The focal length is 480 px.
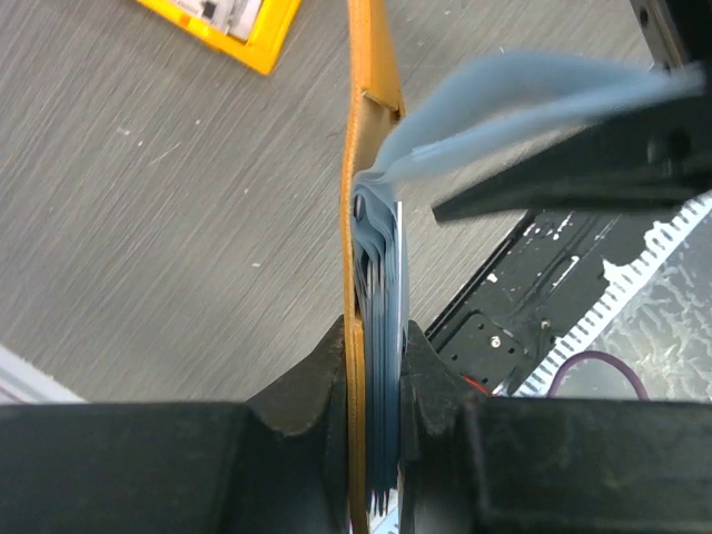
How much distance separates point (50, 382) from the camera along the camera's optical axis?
0.491m

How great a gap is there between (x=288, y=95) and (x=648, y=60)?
32.4 cm

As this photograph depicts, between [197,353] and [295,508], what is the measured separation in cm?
44.9

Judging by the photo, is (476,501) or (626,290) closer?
(476,501)

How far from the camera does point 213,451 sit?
0.035m

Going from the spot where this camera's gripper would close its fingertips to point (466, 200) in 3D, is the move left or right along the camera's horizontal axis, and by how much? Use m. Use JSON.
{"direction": "right", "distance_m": 0.030}

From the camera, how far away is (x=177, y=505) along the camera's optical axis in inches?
1.20

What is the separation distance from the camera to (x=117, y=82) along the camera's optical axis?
1.416 feet

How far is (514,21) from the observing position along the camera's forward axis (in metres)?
0.414

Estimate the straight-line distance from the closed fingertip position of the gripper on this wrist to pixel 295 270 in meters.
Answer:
0.318

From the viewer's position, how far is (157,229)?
1.495ft

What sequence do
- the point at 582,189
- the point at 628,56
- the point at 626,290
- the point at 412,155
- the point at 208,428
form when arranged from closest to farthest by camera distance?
the point at 208,428, the point at 412,155, the point at 582,189, the point at 628,56, the point at 626,290

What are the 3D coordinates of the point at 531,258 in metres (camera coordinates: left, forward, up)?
(-0.168, 0.452, 0.008)

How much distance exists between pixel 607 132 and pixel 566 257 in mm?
365

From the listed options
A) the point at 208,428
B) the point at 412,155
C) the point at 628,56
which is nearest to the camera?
the point at 208,428

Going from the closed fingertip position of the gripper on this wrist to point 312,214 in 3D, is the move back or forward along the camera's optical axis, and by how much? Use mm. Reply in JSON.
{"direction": "forward", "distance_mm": 301}

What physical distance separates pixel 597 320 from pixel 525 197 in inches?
14.79

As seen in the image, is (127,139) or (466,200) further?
(127,139)

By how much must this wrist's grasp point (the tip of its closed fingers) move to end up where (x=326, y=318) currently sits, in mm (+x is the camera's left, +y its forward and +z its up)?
(33, 320, -31)

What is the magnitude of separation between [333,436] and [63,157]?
46.6 centimetres

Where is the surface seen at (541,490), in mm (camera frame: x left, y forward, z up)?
(-12, 29, -14)

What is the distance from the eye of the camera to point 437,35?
1.369ft

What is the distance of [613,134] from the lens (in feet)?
0.374

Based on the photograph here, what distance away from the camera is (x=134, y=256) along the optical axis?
46.1 cm

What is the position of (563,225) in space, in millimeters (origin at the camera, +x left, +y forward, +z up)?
(-197, 445, 40)
